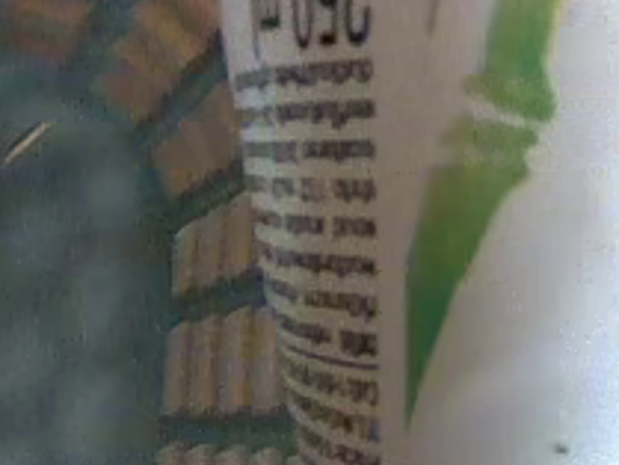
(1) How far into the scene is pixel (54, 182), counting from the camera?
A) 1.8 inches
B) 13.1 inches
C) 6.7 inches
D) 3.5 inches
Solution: B) 13.1 inches
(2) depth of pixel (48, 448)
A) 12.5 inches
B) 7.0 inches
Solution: A) 12.5 inches
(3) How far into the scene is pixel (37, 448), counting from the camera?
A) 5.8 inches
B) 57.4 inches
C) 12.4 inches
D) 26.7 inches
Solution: C) 12.4 inches
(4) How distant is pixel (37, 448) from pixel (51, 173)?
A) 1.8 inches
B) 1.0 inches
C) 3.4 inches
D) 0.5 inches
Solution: C) 3.4 inches
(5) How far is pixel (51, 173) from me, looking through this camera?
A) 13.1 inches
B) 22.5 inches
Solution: A) 13.1 inches
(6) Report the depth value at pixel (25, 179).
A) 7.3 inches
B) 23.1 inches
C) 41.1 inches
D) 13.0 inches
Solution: D) 13.0 inches
